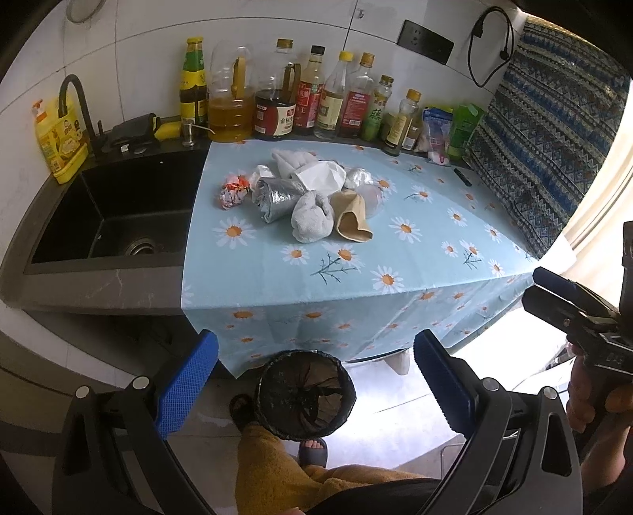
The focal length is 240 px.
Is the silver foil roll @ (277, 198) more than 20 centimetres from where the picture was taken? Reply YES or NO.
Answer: YES
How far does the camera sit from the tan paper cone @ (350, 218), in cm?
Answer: 35.7 centimetres
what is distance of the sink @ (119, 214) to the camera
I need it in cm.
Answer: 53.8 centimetres
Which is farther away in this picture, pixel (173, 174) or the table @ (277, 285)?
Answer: pixel (173, 174)
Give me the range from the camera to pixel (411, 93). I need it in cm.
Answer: 46.5 centimetres
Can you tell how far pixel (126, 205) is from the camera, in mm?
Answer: 524 millimetres
